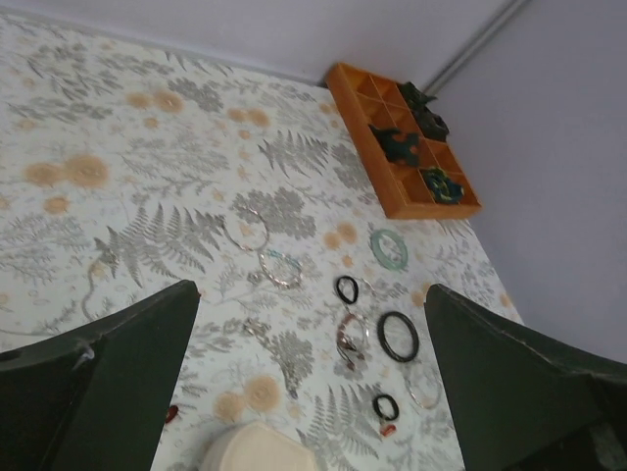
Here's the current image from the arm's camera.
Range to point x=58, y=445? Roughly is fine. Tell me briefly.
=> The camera's distance to point x=58, y=445 comes out to 7 cm.
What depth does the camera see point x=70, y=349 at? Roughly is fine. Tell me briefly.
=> Point x=70, y=349 sits 8 cm from the camera.
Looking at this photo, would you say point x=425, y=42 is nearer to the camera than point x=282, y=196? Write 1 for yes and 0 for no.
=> 0
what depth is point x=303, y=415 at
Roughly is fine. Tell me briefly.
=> Point x=303, y=415 lies at roughly 43 cm from the camera.
